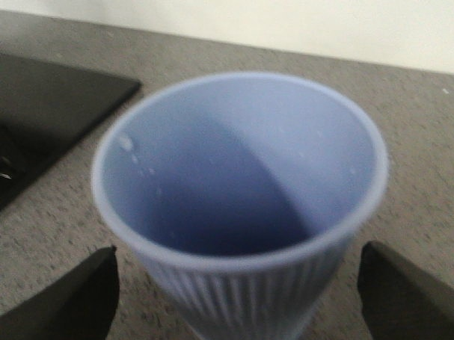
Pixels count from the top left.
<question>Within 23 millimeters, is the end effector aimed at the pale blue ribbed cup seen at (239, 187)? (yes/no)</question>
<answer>yes</answer>
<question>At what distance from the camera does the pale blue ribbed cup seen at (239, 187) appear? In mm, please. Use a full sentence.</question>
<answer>From the lens, the pale blue ribbed cup seen at (239, 187) is about 157 millimeters away.</answer>
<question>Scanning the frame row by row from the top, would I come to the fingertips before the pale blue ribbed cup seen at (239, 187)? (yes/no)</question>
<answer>No.</answer>
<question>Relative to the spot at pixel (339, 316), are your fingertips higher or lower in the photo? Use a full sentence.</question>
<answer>In the photo, the fingertips appear higher than the spot at pixel (339, 316).</answer>
